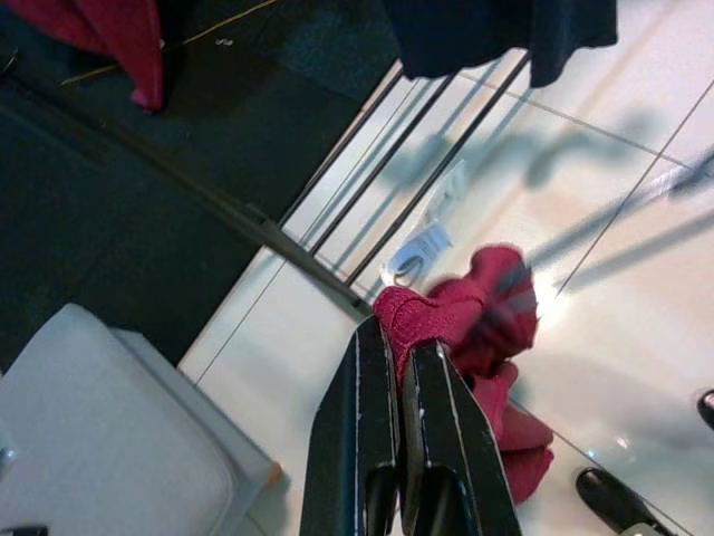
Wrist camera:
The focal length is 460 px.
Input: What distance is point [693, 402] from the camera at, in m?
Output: Maybe 0.740 m.
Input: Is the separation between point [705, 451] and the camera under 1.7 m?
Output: yes
